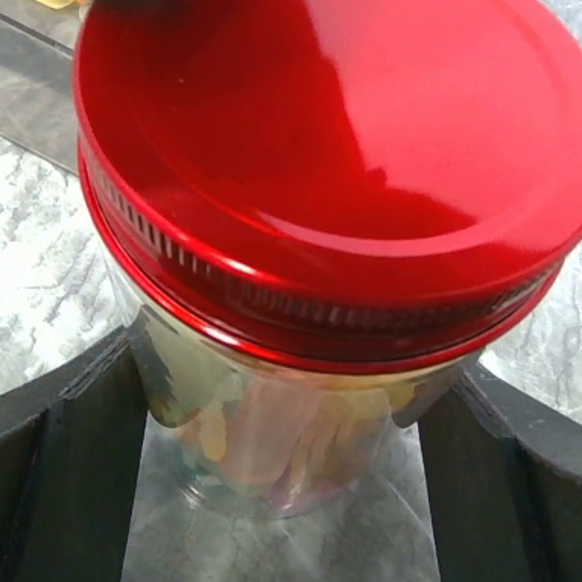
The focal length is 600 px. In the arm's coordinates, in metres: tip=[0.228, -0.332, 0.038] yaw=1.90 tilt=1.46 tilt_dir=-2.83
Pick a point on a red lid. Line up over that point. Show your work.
Red lid: at (348, 139)
Spot straight below the gripper: (290, 338)
Error right in the picture ≈ -0.004 m
Error up in the picture ≈ -0.020 m, ignoring height (the point only appears above the landing spot because of the viewpoint)
Picture right, in the arm's axes = (cos(yaw), sin(yaw)) = (cos(1.90), sin(1.90)) = (-0.323, 0.946)
Picture up, in the arm's axes = (-sin(yaw), cos(yaw)) = (-0.946, -0.323)
Move = error right × picture right + error up × picture up = -0.004 × (-0.323, 0.946) + (-0.020) × (-0.946, -0.323) = (0.020, 0.003) m
Target = tip + move = (0.228, -0.332) + (0.020, 0.003) = (0.248, -0.329) m
Distance to move = √(0.020² + 0.003²) = 0.02022 m
Lined up already (within 0.02 m)? 0.02022 ≥ 0.02, so no
